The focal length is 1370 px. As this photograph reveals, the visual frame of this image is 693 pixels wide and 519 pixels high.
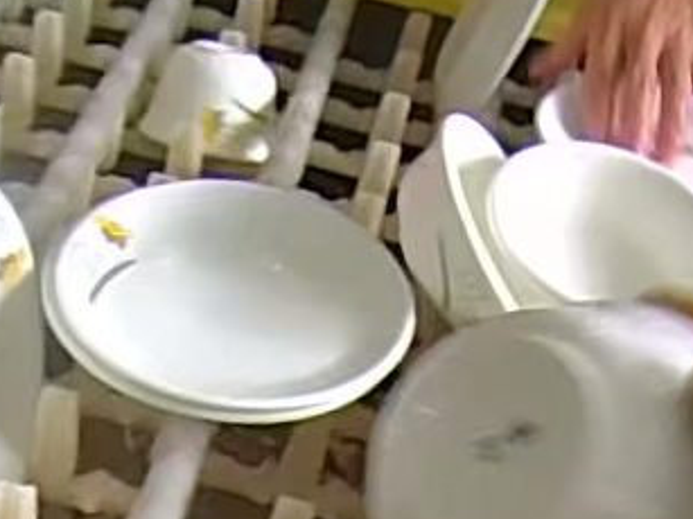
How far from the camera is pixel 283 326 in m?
0.582

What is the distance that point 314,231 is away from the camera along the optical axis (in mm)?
630

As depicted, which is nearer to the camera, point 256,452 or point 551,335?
point 551,335

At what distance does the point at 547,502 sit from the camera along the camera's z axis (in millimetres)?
334

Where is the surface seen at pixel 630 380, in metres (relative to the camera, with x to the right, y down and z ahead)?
(0.070, 0.030, 0.338)

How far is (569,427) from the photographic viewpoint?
0.335 meters

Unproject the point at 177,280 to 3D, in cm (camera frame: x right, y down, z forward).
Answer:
(-7.2, 0.9, 59.0)

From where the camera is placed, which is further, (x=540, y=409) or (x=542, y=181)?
(x=542, y=181)

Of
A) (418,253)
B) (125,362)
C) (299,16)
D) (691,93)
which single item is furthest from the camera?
(299,16)

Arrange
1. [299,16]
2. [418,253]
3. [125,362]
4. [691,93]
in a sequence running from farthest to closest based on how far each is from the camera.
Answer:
[299,16]
[691,93]
[418,253]
[125,362]

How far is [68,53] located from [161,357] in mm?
348

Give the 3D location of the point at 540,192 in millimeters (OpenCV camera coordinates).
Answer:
(91, -31, 640)

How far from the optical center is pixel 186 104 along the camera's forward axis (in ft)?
2.520

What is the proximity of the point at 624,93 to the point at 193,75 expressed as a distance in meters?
0.242

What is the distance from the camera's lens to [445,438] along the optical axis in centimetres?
35.8

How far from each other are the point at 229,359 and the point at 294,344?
0.098ft

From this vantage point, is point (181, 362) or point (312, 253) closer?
point (181, 362)

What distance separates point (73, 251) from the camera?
1.917 feet

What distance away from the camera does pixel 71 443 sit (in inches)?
22.33

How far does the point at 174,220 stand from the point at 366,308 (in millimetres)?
96

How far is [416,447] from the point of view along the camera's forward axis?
1.189ft

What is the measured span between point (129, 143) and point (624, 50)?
0.286 m
